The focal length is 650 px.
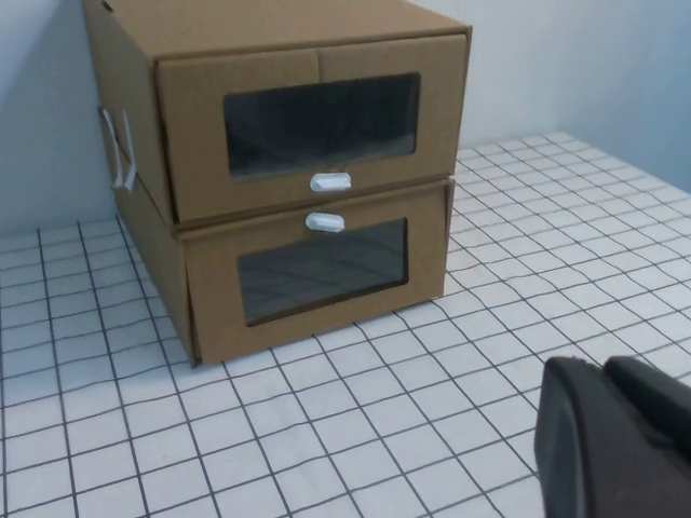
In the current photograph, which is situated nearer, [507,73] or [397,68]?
[397,68]

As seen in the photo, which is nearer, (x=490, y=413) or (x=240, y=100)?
(x=240, y=100)

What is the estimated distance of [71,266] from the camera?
70.3cm

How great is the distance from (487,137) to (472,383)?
55.0 centimetres

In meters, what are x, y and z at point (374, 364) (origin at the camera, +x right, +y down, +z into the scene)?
(0.024, 0.089, 0.592)

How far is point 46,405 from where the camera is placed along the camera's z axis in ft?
1.770

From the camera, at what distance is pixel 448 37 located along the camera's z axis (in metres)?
0.535

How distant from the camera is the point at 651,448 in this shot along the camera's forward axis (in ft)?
0.283

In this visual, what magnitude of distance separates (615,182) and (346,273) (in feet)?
1.631

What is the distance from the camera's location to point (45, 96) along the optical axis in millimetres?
697

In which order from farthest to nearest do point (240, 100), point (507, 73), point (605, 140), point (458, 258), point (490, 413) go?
point (605, 140) > point (507, 73) > point (458, 258) > point (490, 413) > point (240, 100)

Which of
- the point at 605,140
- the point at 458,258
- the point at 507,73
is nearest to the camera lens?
the point at 458,258

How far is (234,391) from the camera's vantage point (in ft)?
1.847

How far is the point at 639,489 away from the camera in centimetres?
7.7

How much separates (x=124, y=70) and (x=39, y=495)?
0.325m

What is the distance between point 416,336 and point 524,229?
25.6cm

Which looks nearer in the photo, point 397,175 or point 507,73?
point 397,175

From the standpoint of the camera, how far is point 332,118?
1.717 feet

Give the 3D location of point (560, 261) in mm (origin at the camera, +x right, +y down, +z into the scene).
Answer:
(239, -5, 742)

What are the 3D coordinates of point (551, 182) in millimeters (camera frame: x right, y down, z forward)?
(281, -115, 912)

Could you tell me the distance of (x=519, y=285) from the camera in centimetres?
70.1

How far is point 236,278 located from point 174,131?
0.139 m

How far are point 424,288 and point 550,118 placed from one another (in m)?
0.529
